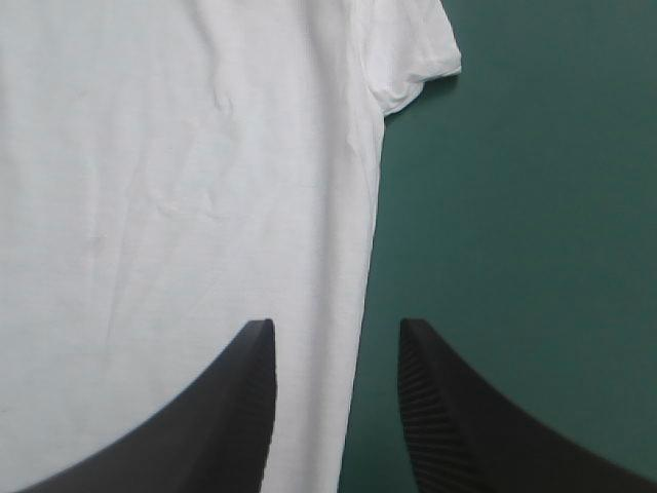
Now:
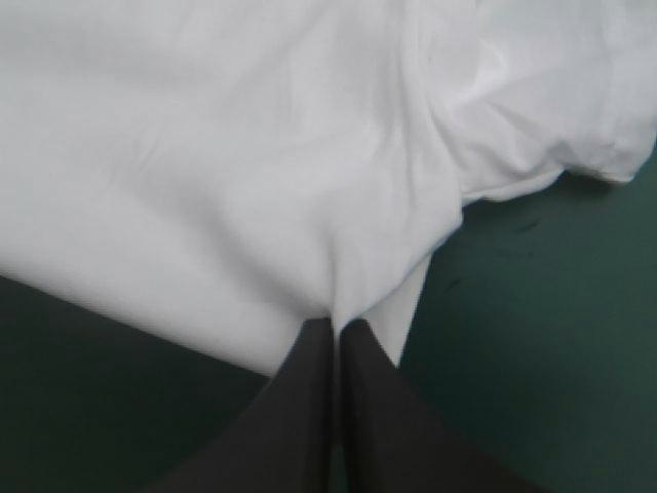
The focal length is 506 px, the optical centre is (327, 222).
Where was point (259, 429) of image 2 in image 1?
on the gripper
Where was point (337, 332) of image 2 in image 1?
on the gripper
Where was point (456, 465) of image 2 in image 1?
on the gripper
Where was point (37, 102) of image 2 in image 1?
out of view
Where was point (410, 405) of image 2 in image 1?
on the gripper
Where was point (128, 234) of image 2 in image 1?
out of view
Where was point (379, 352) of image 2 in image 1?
on the gripper
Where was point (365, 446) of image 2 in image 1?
on the gripper
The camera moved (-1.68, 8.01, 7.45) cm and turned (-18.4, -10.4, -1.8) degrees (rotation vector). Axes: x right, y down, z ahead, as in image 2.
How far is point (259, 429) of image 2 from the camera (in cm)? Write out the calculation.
Match in image 1: it moves with the camera, so can't triangulate
Estimated depth ≈ 7.4 cm
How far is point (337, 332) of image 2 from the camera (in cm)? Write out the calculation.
Match in image 1: it moves with the camera, so can't triangulate
Estimated depth ≈ 11.0 cm
